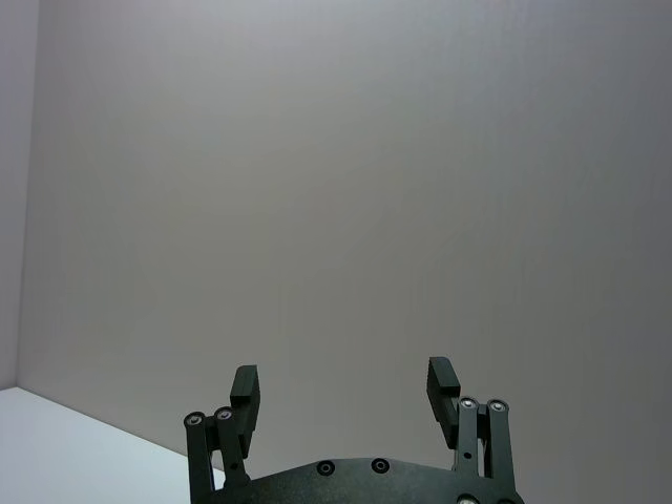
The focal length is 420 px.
i need the depth for pixel (70,49)
(Unit: inches) Return JSON. Answer: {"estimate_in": 24.9}
Where along the depth axis is pixel (559,447), counting from the camera (inches)? Return JSON. Answer: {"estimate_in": 14.4}
Quick one: pixel (72,333) or pixel (281,389), which is farther out from the camera? Return JSON. Answer: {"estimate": "pixel (72,333)"}
Give me the range from the camera to pixel (376,399). (Unit: inches) Return JSON. Answer: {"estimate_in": 17.5}
If I drew a straight line from pixel (271,319) to pixel (281,389), how long would it be (inches)? Return JSON. Answer: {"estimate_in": 3.3}
How long would a straight line from pixel (559,447) to pixel (376,399) be (inches)? Return JSON. Answer: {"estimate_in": 6.9}
From pixel (70,49), how far is pixel (72,333) (inches)? Return JSON. Answer: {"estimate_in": 17.3}
